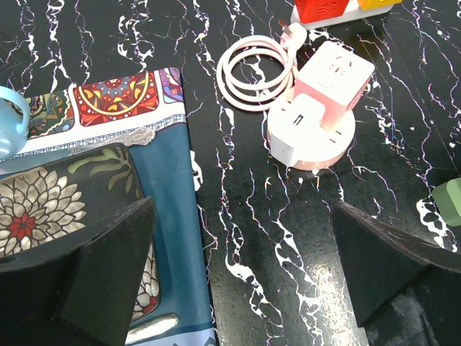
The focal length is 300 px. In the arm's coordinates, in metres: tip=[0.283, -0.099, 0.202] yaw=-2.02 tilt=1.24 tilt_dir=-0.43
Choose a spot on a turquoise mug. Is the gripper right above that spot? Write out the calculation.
Turquoise mug: at (12, 125)
Spot straight below the gripper: (254, 249)
Error right in the picture: about -0.287 m
Error up in the picture: about 0.135 m
Picture right, in the arm's axes = (cos(yaw), sin(yaw)) = (cos(-2.02), sin(-2.02)) = (-0.434, -0.901)
Picture up, in the arm's axes = (-sin(yaw), cos(yaw)) = (0.901, -0.434)
Move = error right * picture right + error up * picture up = -0.287 * (-0.434, -0.901) + 0.135 * (0.901, -0.434) = (0.246, 0.200) m
Target = tip + move = (0.283, -0.099) + (0.246, 0.200) = (0.529, 0.101) m
Distance to move = sqrt(0.246^2 + 0.200^2) = 0.317 m
Lined up (within 0.02 m)? 0.317 >= 0.02, so no
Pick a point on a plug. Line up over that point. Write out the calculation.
Plug: at (304, 146)
Spot straight below the gripper: (254, 249)
Error right in the picture: about 0.050 m
Error up in the picture: about 0.091 m
Picture right, in the arm's axes = (cos(yaw), sin(yaw)) = (cos(-2.02), sin(-2.02)) = (-0.434, -0.901)
Picture up, in the arm's axes = (-sin(yaw), cos(yaw)) = (0.901, -0.434)
Move = error right * picture right + error up * picture up = 0.050 * (-0.434, -0.901) + 0.091 * (0.901, -0.434) = (0.060, -0.085) m
Target = tip + move = (0.283, -0.099) + (0.060, -0.085) = (0.343, -0.184) m
Distance to move = sqrt(0.060^2 + (-0.085)^2) = 0.104 m
Lined up before the move (within 0.02 m)? 0.104 >= 0.02, so no
